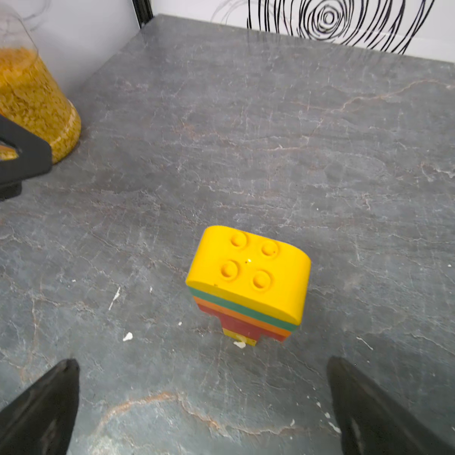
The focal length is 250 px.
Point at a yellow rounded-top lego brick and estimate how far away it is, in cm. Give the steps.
Pixel: (248, 269)
Edges: (197, 250), (306, 290)
Apparent span = √((306 - 197)² + (290 - 250)²) = 116 px
True span ≈ 6.0 cm
Depth = focal length · true span / apparent span = 250 · 6.0 / 116 = 12.9 cm
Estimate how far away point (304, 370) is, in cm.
23.4
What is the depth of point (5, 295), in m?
0.306
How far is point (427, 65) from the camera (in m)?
0.406
